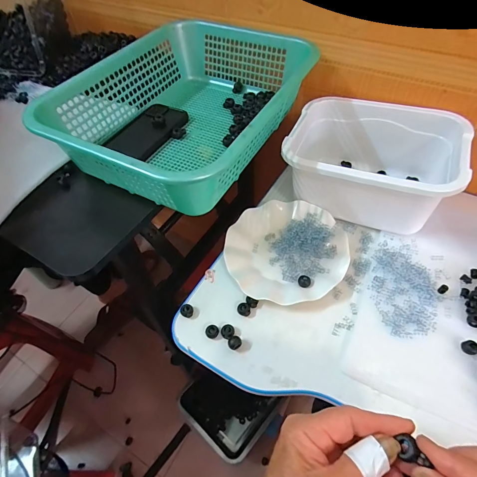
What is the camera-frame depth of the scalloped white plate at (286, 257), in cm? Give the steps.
Opposite edges: (223, 253), (350, 253)
Real size parallel to the image plane ≈ 19.6 cm
Apparent size = 350 − 223 = 127 px
Focal length ≈ 310 px
Depth = focal length × real size / apparent size = 310 × 19.6 / 127 = 47.8 cm
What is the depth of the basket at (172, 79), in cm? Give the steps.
Opposite edges: (22, 119), (319, 52)
Real size parallel to the image plane ≈ 47.6 cm
Apparent size = √((319 − 22)² + (119 − 52)²) = 304 px
Depth = focal length × real size / apparent size = 310 × 47.6 / 304 = 48.5 cm
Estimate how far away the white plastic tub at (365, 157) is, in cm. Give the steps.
Opposite edges: (280, 154), (471, 179)
Real size parallel to the image plane ≈ 31.3 cm
Apparent size = √((471 − 280)² + (179 − 154)²) = 193 px
Depth = focal length × real size / apparent size = 310 × 31.3 / 193 = 50.3 cm
